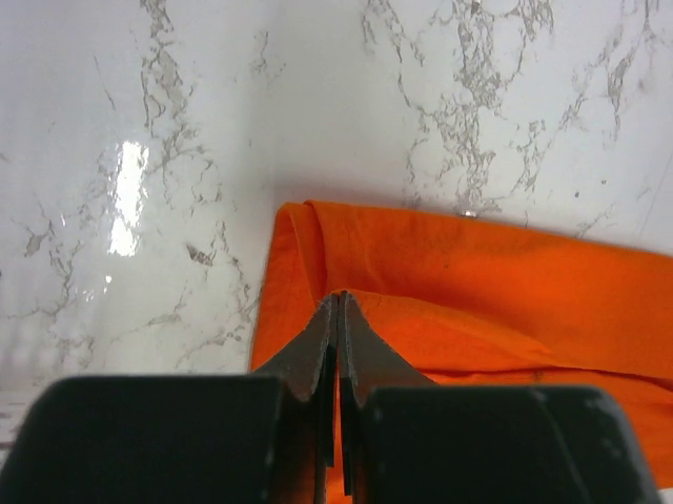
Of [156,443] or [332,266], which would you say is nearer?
[156,443]

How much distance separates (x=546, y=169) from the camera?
25.4 centimetres

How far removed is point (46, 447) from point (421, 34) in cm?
22.7

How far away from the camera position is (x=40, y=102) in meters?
0.169

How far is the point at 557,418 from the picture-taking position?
0.032 meters

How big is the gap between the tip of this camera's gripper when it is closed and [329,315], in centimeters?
3.1

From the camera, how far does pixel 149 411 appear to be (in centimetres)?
3.2

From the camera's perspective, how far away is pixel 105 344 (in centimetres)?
20.4

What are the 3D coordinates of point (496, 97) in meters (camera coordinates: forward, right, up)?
(0.231, 0.087, 0.088)

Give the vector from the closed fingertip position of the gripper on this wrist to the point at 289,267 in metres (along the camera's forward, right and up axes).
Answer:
(0.069, -0.026, 0.012)

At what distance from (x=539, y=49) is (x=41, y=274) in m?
0.282

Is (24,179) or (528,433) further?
(24,179)

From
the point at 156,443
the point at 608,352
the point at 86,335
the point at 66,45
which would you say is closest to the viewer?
the point at 156,443

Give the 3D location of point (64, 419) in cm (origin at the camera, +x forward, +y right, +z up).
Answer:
(3.2, -2.2, -1.3)

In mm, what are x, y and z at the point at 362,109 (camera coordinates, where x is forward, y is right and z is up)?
(210, 10, 74)

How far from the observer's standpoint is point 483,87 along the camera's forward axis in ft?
0.743

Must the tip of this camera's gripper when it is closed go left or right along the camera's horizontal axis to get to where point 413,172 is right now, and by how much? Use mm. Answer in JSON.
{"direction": "right", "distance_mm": 41}

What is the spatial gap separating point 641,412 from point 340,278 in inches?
12.19

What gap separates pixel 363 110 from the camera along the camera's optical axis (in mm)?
210

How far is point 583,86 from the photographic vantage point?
24.6 centimetres

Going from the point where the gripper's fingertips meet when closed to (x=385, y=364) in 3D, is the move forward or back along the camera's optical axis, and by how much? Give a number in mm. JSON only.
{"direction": "back", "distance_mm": 66}

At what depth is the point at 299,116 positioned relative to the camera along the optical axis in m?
0.202

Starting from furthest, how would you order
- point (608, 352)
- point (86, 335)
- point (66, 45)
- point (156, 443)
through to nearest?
point (608, 352), point (86, 335), point (66, 45), point (156, 443)

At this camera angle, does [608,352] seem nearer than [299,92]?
No

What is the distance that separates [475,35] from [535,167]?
0.086 metres

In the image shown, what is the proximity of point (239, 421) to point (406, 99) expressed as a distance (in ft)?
0.691
